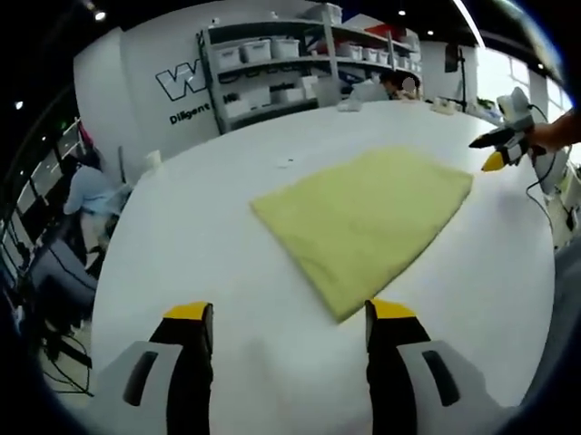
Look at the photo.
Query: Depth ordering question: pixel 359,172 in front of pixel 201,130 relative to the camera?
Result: Yes.
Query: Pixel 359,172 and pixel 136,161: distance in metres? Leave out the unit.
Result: 2.32
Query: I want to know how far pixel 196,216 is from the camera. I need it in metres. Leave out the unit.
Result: 0.31
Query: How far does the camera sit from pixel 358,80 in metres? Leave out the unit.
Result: 2.76
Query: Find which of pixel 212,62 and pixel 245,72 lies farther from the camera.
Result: pixel 245,72
